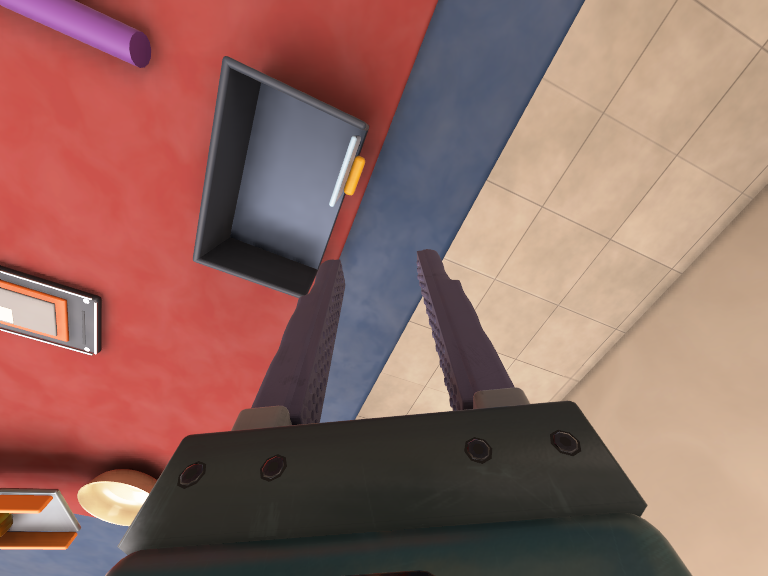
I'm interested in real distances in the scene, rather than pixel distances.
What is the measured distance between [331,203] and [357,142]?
1.83 inches

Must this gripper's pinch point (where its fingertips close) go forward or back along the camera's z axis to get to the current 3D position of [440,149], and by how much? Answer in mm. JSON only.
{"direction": "forward", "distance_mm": 92}

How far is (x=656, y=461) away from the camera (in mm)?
1027

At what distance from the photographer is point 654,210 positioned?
104.6 cm

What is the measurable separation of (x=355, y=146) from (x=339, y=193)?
0.04 meters

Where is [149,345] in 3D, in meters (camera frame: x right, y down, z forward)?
(-0.265, 0.065, 0.341)

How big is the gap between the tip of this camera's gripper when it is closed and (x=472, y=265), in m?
1.02

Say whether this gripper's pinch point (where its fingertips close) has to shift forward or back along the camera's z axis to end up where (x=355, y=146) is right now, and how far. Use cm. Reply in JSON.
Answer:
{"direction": "forward", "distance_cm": 4.1}

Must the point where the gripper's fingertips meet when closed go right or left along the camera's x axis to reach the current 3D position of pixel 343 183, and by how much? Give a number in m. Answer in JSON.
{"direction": "left", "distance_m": 0.029}

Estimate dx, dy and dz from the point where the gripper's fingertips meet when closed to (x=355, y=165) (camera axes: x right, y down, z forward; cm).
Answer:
(-1.8, -7.5, 4.5)

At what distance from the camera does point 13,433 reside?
0.41 m

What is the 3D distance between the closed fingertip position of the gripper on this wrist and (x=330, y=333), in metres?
0.06

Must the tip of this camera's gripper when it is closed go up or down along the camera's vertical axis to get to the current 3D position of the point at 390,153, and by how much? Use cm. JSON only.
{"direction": "up", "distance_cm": 10.5}

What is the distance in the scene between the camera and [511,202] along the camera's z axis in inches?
40.52

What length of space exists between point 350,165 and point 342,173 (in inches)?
1.15

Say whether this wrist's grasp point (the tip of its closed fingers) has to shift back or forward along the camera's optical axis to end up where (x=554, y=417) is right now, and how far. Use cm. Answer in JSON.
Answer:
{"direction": "back", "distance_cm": 11.0}

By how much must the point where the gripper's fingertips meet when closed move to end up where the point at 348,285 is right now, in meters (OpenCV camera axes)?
(-0.035, 0.008, 0.150)

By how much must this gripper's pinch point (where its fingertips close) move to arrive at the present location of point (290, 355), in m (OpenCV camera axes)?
(-0.028, 0.032, -0.071)

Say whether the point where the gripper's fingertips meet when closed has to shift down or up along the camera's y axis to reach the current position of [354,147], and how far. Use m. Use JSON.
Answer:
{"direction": "up", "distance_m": 0.083}

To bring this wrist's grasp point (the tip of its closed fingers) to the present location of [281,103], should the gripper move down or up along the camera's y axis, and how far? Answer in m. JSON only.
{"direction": "up", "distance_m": 0.131}
